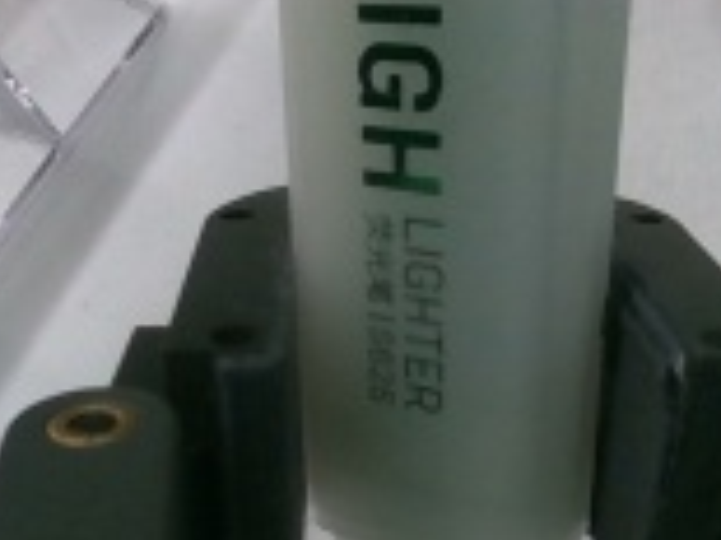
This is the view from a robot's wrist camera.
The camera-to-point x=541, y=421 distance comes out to 8.6 centimetres.
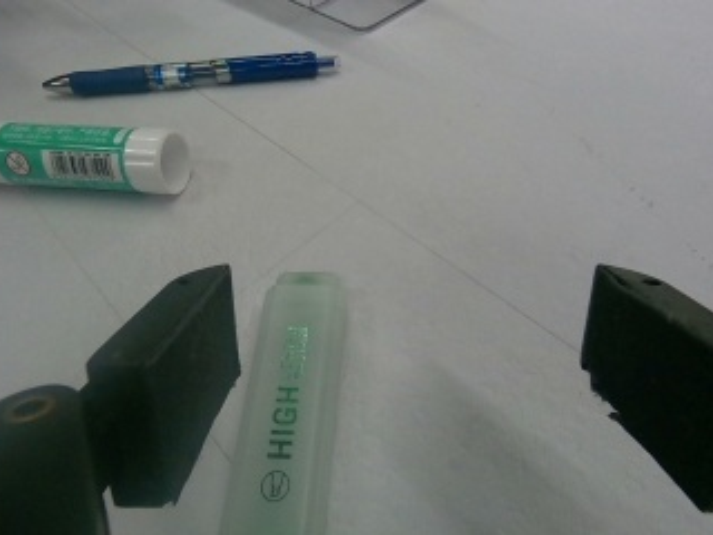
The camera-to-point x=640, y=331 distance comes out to 8.0 centimetres.
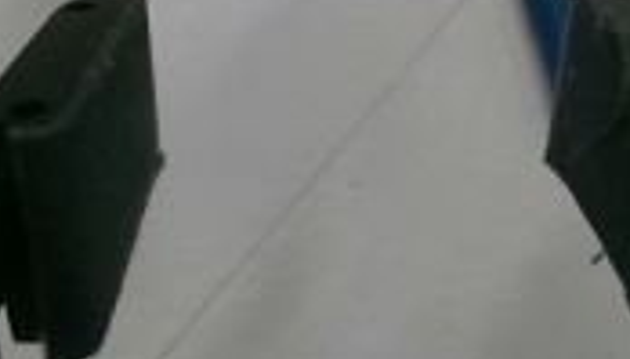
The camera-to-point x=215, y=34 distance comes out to 19.3 centimetres.
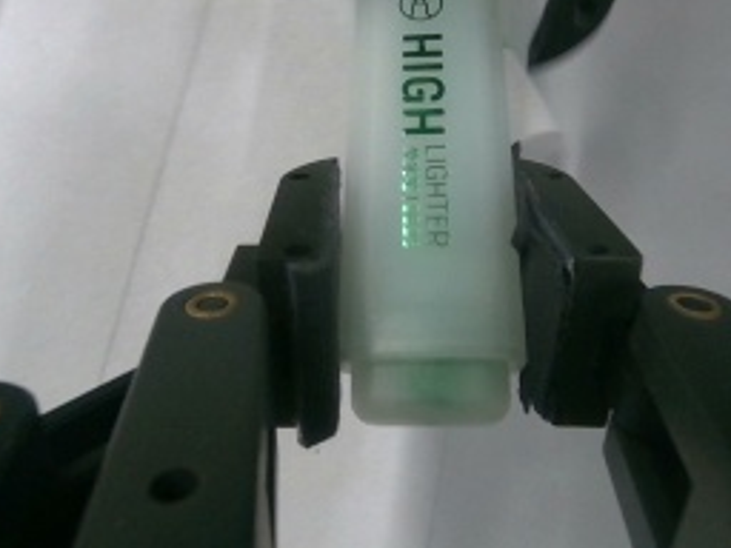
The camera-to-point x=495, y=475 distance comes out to 14.7 centimetres.
